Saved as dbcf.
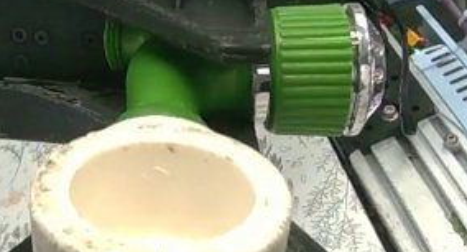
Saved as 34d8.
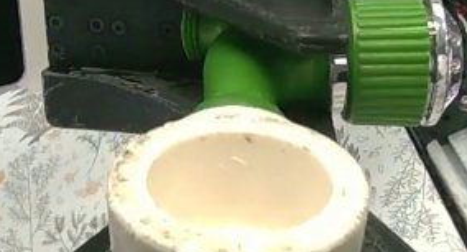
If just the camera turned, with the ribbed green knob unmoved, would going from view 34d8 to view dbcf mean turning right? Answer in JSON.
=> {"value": "yes"}
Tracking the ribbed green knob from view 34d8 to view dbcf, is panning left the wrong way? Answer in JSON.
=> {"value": "no"}
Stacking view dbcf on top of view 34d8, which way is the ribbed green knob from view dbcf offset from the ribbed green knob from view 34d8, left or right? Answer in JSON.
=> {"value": "left"}
